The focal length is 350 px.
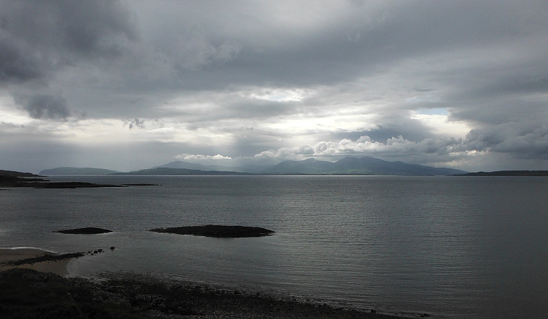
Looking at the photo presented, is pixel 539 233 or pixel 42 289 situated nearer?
pixel 42 289

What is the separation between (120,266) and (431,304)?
26985 mm

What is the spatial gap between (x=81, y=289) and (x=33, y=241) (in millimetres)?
28828

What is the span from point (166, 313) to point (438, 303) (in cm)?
1858

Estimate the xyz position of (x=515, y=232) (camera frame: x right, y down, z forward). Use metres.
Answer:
(37.87, 11.44, 55.12)

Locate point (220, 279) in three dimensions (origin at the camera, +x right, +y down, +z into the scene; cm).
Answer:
(-454, 1028, 3005)

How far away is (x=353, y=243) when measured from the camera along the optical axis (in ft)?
151

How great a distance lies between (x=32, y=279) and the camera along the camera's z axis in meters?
25.0

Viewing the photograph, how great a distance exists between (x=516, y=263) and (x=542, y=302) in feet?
40.8

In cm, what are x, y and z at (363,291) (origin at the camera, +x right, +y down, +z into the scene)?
(695, 1030, 2731)

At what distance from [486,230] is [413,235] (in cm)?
1442

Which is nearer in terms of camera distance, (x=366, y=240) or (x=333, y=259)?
(x=333, y=259)

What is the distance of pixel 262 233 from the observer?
2112 inches

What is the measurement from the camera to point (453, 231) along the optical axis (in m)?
55.2

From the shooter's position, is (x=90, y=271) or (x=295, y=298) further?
(x=90, y=271)

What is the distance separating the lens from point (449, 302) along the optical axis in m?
25.2

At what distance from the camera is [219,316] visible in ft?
68.9

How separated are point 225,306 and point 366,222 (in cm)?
4807

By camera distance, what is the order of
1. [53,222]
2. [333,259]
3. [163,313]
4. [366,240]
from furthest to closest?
[53,222] → [366,240] → [333,259] → [163,313]

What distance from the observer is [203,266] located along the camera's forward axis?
112ft

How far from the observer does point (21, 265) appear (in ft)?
104

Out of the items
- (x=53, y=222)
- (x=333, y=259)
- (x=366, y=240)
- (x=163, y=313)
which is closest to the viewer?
(x=163, y=313)

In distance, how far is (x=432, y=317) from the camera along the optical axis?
22453 millimetres
